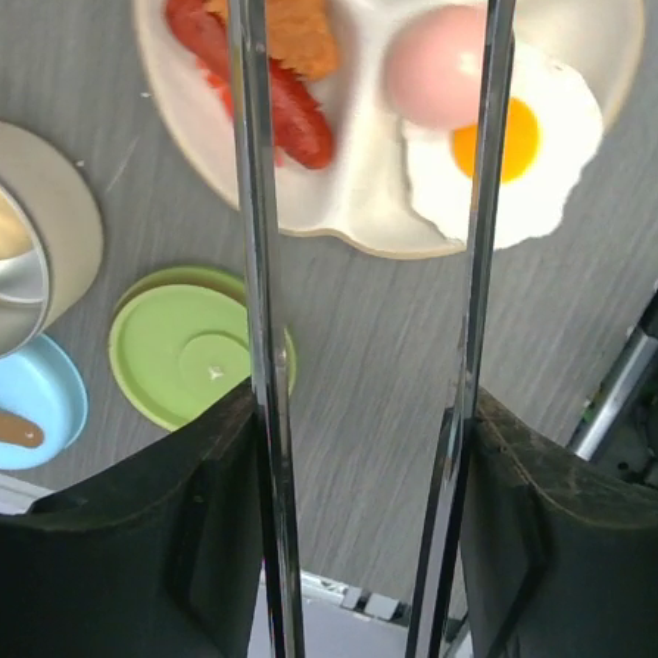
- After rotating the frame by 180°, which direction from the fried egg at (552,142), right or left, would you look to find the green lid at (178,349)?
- Right
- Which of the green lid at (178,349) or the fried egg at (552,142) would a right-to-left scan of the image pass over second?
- The green lid
